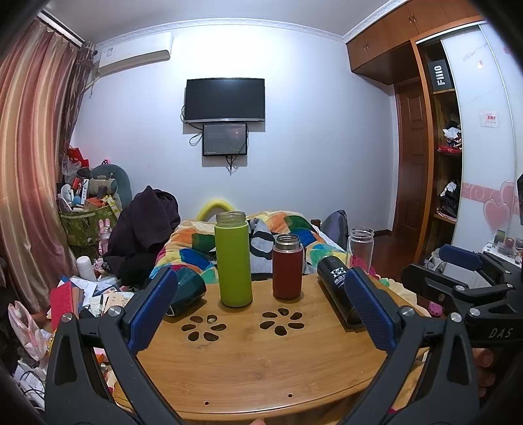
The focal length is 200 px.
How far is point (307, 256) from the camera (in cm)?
77.7
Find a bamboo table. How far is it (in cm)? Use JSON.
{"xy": [248, 356], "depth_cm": 23.4}
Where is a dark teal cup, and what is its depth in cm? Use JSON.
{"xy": [188, 292], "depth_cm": 33.2}
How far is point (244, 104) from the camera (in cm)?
165.8
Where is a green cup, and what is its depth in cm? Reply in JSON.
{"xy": [234, 259], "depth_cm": 34.6}
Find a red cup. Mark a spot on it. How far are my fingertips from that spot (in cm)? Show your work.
Where the fingertips would meet: at (261, 263), depth ≈ 13.1 cm
Red cup: at (288, 266), depth ≈ 37.0 cm
Ahead = object depth − fingertip depth = 37.0 − 13.1 = 23.9 cm
Right of the fingertips ≈ 5.0 cm
Down from the fingertips ≈ 7.1 cm
Total distance = √(ahead² + right² + down²) = √(23.9² + 5.0² + 7.1²) = 25.4 cm
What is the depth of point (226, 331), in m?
0.290
